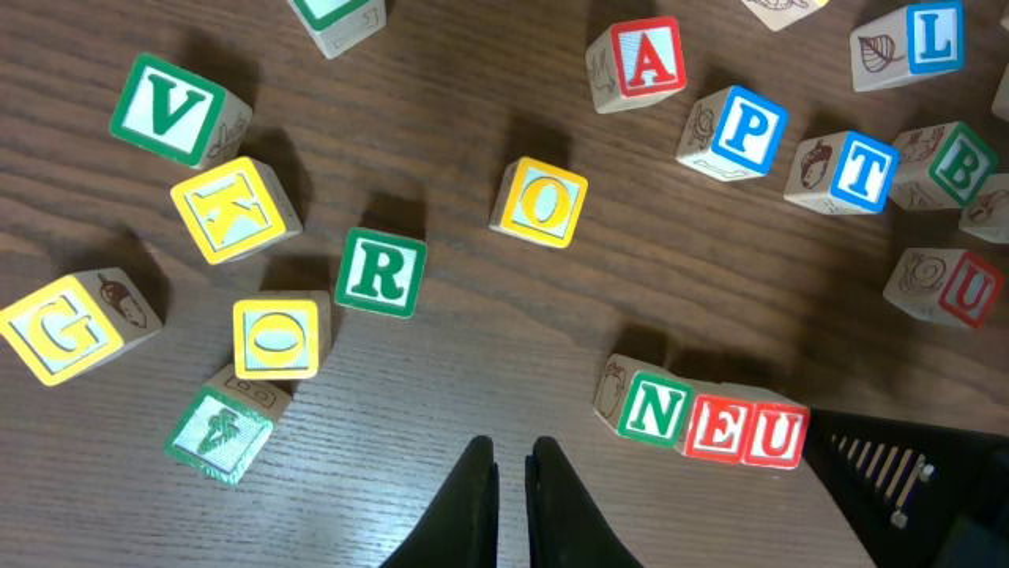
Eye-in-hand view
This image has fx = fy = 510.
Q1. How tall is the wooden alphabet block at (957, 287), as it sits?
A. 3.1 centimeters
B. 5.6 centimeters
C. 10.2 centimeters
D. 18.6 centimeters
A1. A.

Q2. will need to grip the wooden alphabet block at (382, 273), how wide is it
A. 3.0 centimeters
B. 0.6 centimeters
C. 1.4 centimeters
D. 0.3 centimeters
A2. A.

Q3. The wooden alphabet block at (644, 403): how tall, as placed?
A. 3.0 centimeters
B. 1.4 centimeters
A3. A.

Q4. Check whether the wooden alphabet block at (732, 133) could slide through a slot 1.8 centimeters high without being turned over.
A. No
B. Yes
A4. A.

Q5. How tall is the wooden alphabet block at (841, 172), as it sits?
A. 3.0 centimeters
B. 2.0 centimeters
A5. A.

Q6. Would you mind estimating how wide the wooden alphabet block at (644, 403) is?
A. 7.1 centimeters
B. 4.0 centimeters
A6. B.

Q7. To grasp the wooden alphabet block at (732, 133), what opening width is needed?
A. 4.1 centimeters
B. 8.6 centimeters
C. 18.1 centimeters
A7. A.

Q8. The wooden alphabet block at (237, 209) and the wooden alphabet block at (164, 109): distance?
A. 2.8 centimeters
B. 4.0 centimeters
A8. B.

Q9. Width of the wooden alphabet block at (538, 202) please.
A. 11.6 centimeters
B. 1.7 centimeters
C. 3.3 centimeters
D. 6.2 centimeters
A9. C.

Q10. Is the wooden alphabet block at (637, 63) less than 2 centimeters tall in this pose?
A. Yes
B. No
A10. B.

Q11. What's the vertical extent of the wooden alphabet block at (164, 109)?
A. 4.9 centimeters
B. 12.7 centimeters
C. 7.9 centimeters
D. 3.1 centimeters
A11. D.

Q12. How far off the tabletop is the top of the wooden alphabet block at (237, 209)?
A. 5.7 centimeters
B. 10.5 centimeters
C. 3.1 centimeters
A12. C.

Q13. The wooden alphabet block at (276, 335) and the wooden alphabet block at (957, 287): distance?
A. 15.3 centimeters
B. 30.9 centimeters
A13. B.

